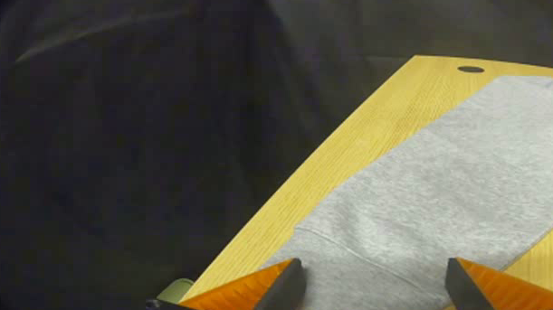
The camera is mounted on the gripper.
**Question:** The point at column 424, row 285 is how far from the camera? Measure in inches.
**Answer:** 5.1 inches

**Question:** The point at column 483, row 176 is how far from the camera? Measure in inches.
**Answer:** 7.5 inches

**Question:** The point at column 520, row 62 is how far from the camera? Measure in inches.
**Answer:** 20.2 inches

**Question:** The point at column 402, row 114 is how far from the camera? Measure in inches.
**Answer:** 13.4 inches

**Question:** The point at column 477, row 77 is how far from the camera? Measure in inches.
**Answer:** 16.6 inches

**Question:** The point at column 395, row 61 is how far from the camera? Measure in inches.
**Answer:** 27.2 inches

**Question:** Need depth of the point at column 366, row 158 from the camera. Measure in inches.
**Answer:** 10.6 inches

